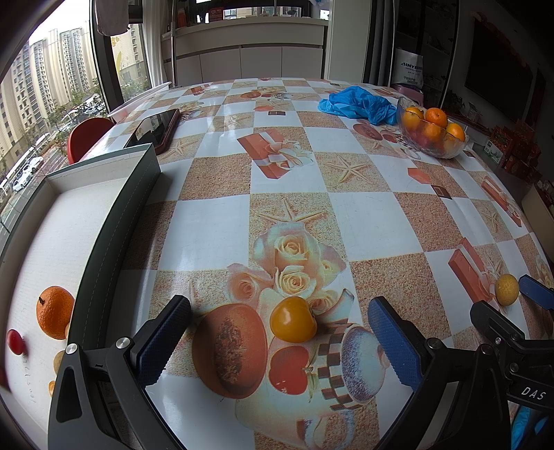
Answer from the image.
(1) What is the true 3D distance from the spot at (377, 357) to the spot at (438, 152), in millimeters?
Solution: About 278 millimeters.
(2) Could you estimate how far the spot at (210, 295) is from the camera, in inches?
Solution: About 4.6 inches.
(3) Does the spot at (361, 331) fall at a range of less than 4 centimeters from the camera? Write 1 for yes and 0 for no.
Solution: 0
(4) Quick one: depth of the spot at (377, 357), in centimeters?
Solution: About 9.5 centimeters.
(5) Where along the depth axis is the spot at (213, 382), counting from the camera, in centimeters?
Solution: About 8.7 centimeters.
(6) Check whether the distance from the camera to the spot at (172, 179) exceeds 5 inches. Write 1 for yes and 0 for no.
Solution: 1
